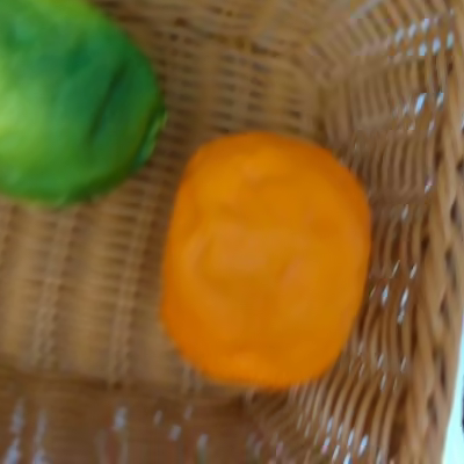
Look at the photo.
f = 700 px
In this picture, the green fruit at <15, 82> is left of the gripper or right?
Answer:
For the green fruit at <15, 82>, it's left.
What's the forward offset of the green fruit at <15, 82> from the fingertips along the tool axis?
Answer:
87mm.
